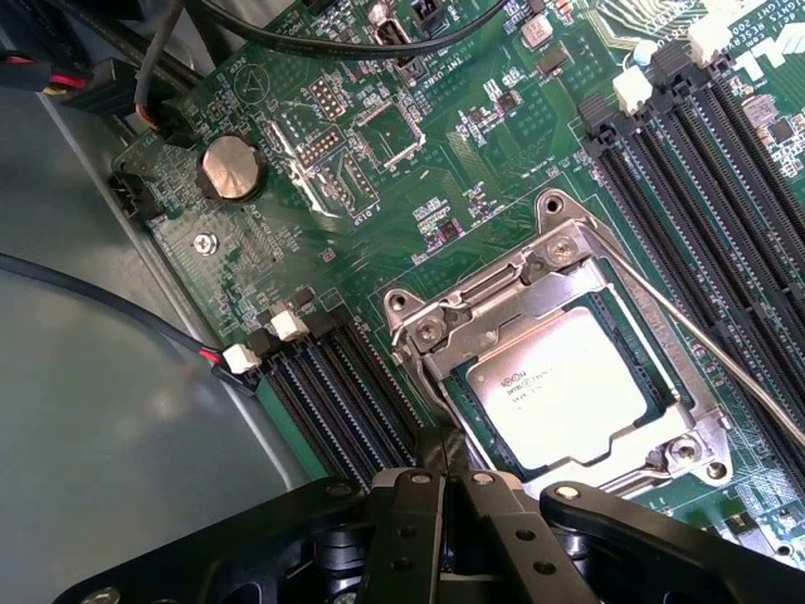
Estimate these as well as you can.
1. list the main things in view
circuit board, processor in its socket, memory slots, coin cell, cables, screw, black gripper
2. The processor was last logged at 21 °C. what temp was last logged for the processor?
21 °C
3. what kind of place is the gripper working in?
inside a metal computer case
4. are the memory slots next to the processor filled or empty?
empty
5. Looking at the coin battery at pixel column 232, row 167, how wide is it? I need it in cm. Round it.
around 2 centimeters
